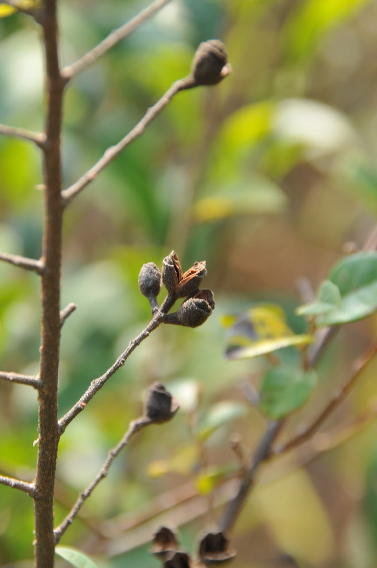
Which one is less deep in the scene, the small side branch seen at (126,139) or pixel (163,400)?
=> small side branch seen at (126,139)
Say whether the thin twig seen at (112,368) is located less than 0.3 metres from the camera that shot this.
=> yes
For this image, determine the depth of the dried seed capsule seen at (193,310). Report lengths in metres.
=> 0.137
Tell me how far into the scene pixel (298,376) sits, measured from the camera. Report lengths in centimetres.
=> 18.7
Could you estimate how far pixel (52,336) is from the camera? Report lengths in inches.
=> 5.3
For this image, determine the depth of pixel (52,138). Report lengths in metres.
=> 0.130
